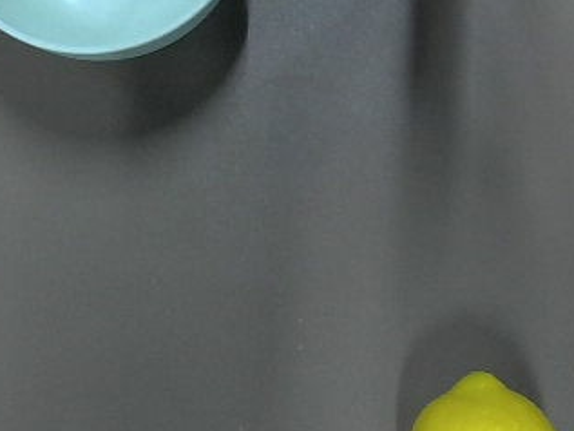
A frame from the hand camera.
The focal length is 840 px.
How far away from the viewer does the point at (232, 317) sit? About 38.0 centimeters from the camera.
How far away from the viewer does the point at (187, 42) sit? About 40.0 centimeters from the camera.
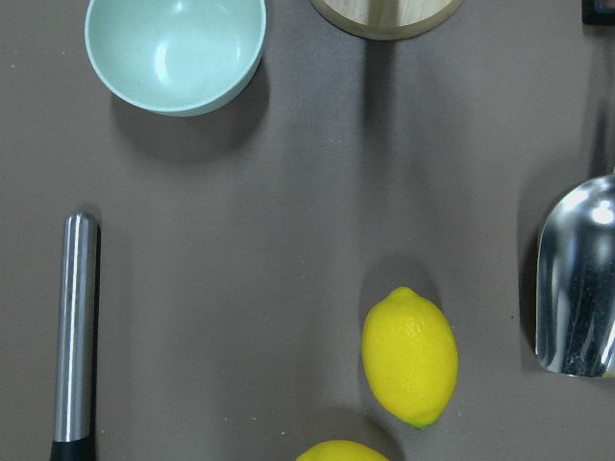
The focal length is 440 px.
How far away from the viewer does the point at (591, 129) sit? About 35.3 centimeters from the camera.
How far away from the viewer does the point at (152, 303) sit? About 35.8 centimeters from the camera.
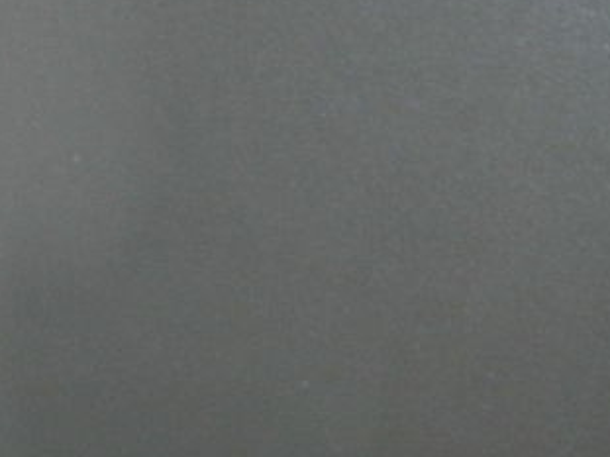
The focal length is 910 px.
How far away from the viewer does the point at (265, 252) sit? About 15.8 centimeters from the camera.
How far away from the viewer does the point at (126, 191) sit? About 15.8 centimeters from the camera.
